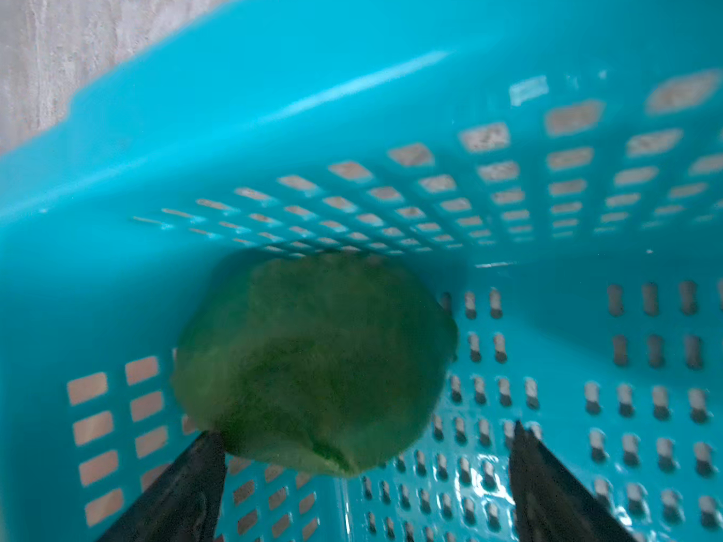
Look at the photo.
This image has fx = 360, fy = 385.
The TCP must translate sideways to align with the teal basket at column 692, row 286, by 9.6cm to the right.
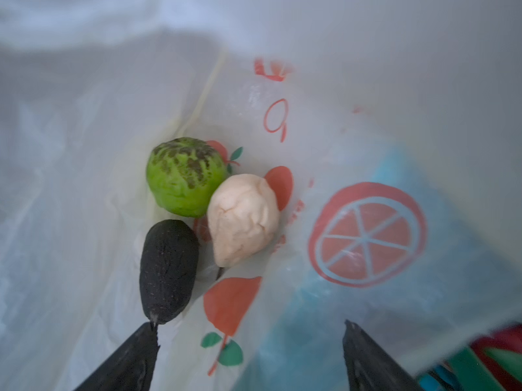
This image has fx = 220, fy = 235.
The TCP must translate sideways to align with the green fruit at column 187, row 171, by 5.9cm to the left.
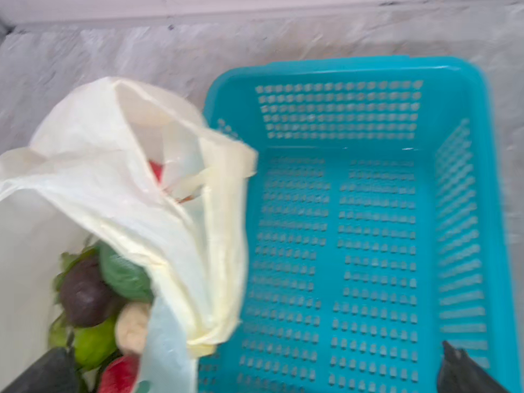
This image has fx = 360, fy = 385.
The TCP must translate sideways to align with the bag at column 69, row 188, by 11.3cm to the left.
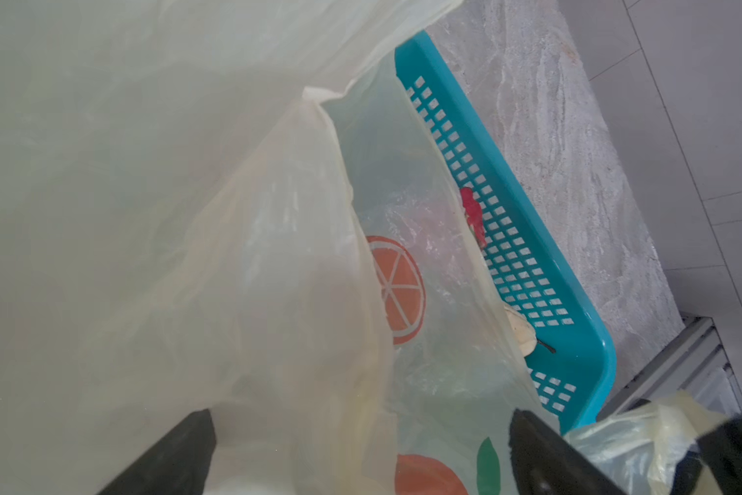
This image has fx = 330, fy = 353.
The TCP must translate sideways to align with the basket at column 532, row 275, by 16.3cm to the right.
